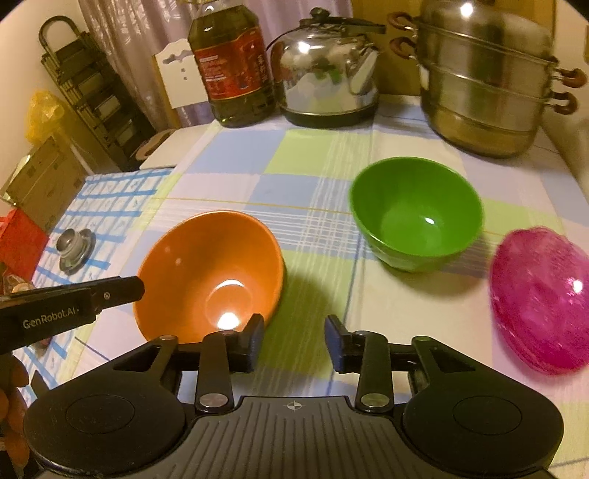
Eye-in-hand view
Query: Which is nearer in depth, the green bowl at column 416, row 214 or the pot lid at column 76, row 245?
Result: green bowl
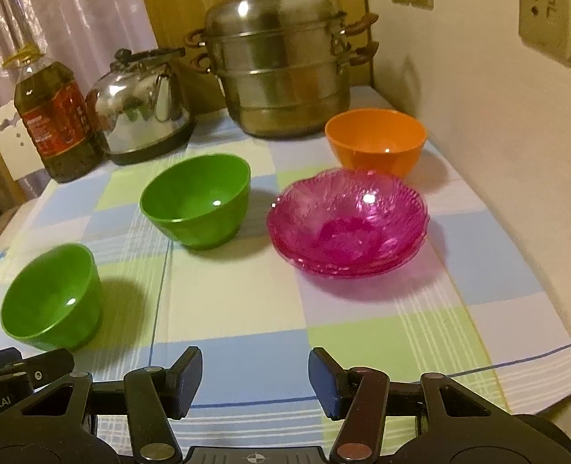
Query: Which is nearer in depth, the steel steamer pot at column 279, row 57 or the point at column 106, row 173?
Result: steel steamer pot at column 279, row 57
